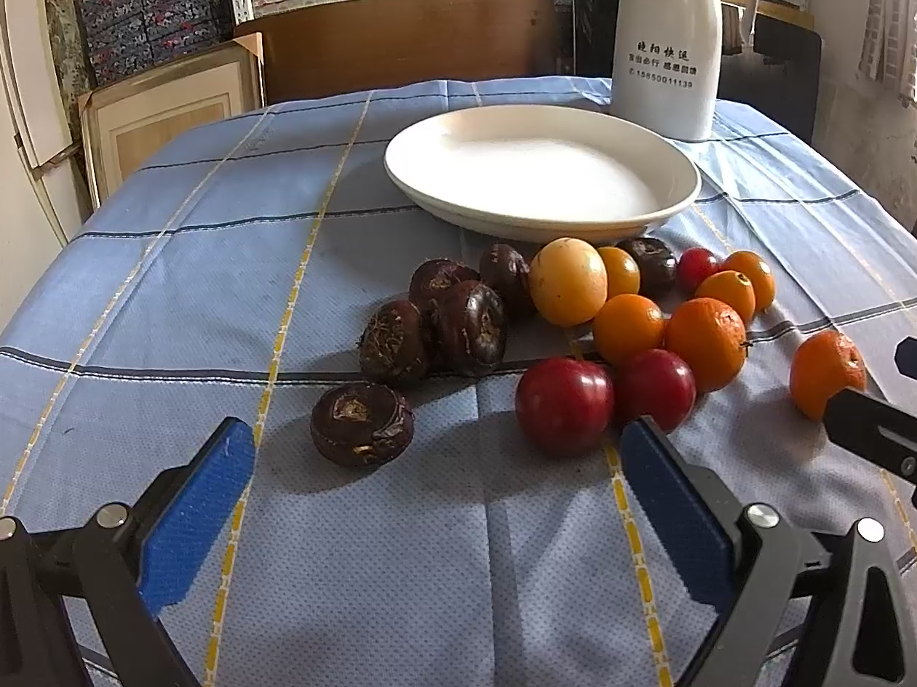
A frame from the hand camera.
Q1. To shift a zoomed-in viewing window from the dark purple fruit seen at (360,424) over to the white thermos jug, would the window move left or right?
A1. right

Q2. If someone said the dark purple fruit seen at (360,424) is to the right of the white thermos jug in this photo, would they be right?
A2. no

Q3. If the dark purple fruit seen at (360,424) and the white thermos jug were slid sideways until both sat on one line of sight from the camera, which would be hidden behind the other, the dark purple fruit seen at (360,424) or the white thermos jug?
A3. the white thermos jug

Q4. If the photo is rotated 90 degrees clockwise, which ends up farther left: the white thermos jug or the yellow fruit seen at (566,273)?
A4. the yellow fruit

Q5. In a re-render with exponential distance fog, which would show stronger contrast, the white thermos jug or the yellow fruit seen at (566,273)?
A5. the yellow fruit

